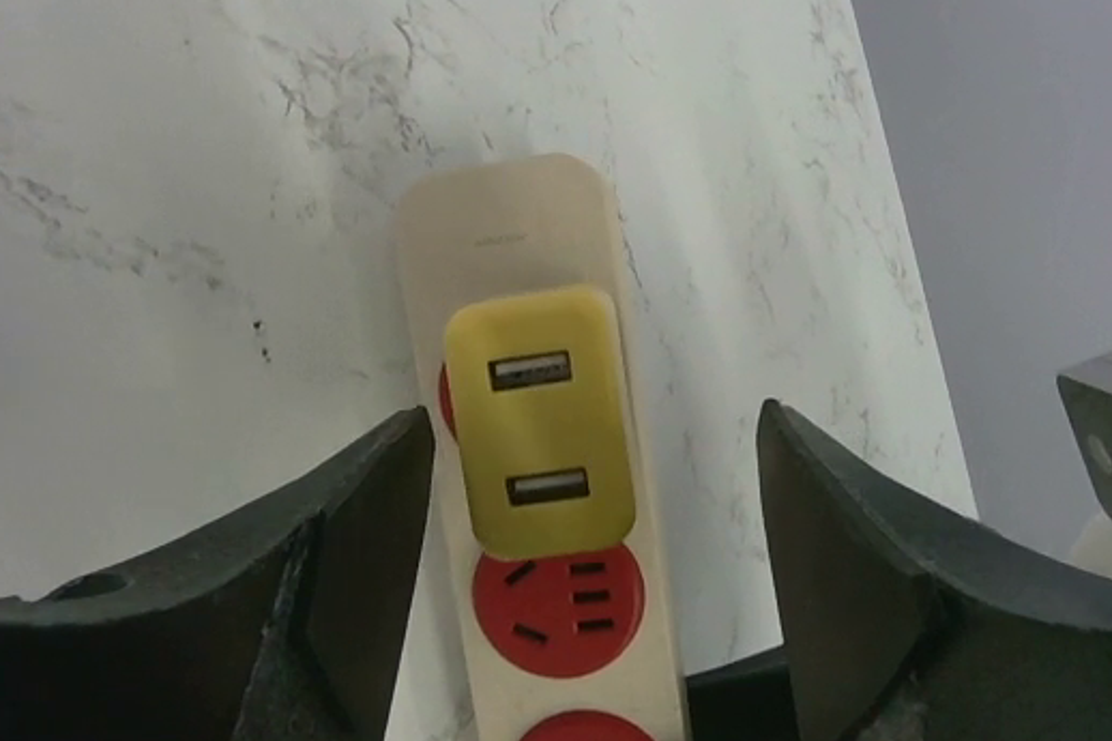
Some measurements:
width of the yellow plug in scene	1 inch
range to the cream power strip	7 inches
